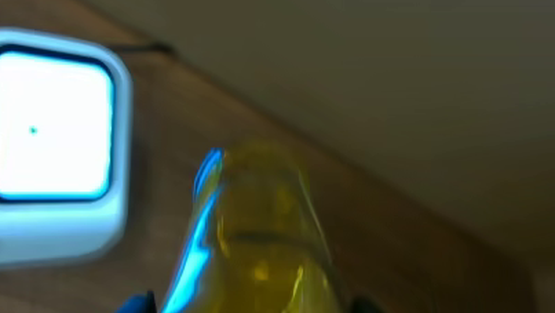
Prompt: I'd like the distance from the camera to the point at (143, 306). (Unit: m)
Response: 0.083 metres.

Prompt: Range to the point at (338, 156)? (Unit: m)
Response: 0.483 metres.

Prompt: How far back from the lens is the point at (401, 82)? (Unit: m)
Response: 0.361 metres.

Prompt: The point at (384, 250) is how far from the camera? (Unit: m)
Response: 0.503 metres.

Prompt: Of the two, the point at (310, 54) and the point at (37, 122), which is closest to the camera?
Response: The point at (37, 122).

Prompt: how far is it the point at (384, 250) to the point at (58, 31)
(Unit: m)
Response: 0.389 metres.

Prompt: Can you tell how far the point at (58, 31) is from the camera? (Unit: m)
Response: 0.328 metres.

